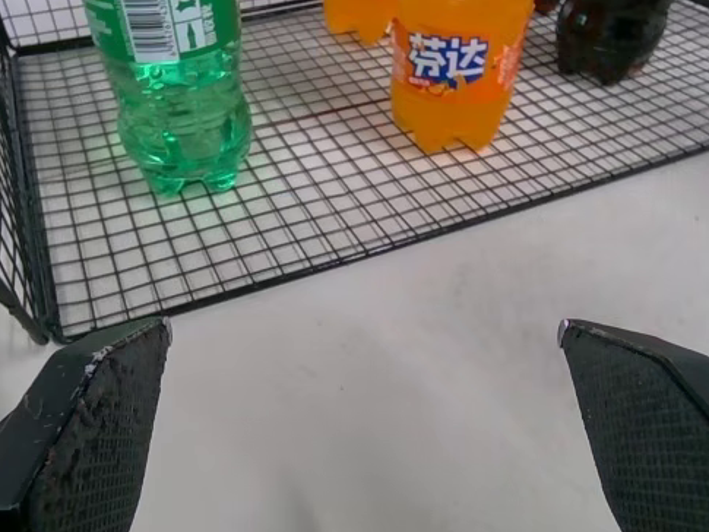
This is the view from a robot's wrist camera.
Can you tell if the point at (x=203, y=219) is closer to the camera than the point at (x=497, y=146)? yes
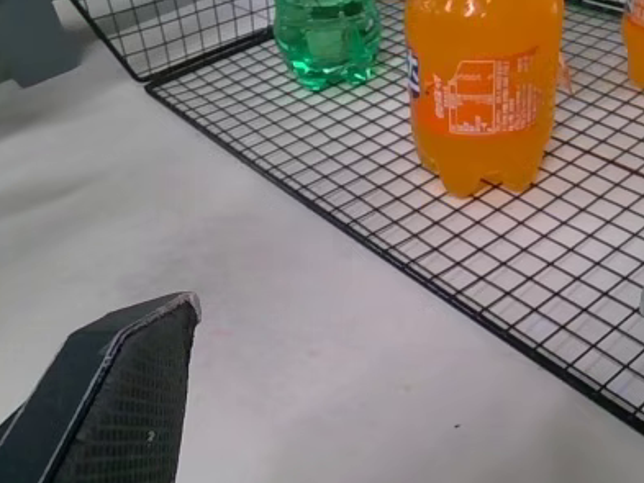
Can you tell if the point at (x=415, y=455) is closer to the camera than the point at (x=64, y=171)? yes
